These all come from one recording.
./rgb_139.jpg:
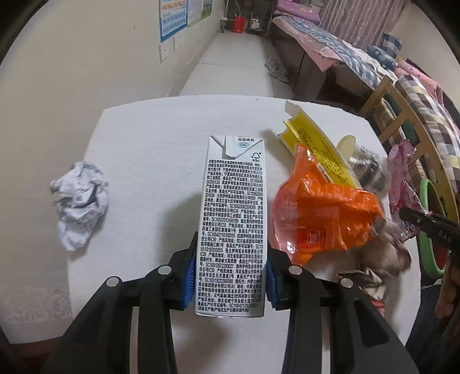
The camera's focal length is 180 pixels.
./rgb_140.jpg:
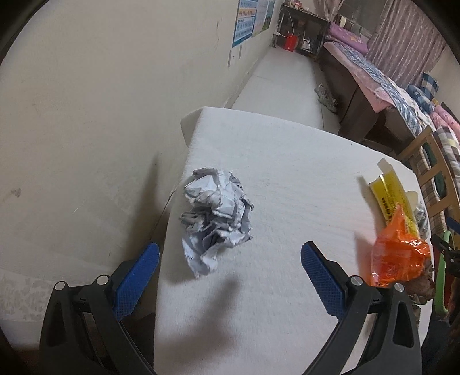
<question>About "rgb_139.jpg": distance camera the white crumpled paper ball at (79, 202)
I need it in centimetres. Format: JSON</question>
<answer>{"answer_cm": 10.7}</answer>
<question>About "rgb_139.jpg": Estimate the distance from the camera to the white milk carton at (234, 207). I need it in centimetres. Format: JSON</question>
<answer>{"answer_cm": 9.4}</answer>
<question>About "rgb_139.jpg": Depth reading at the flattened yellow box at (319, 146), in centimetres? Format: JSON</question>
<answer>{"answer_cm": 17.0}</answer>
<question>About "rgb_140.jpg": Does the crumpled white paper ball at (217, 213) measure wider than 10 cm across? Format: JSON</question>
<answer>{"answer": false}</answer>
